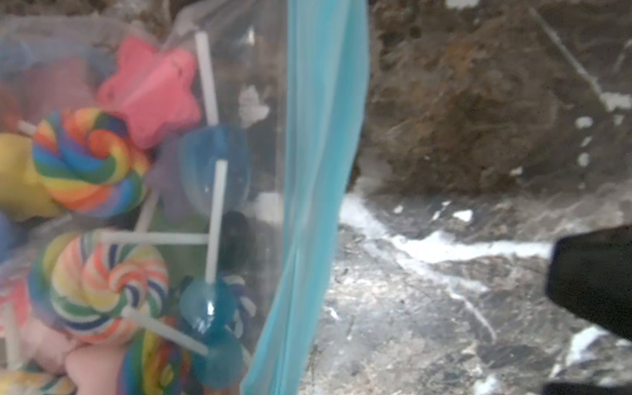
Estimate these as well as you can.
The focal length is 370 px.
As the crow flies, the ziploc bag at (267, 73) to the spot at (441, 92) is 4.9 cm.
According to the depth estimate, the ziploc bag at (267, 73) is 10.0 cm from the camera.
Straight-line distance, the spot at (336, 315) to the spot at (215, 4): 9.1 cm.
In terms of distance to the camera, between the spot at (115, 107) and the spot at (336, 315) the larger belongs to the spot at (336, 315).
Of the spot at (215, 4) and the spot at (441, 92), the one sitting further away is the spot at (441, 92).
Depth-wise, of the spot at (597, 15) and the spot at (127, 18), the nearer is the spot at (127, 18).
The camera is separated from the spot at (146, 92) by 8.2 cm.
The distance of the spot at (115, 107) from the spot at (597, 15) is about 13.1 cm.
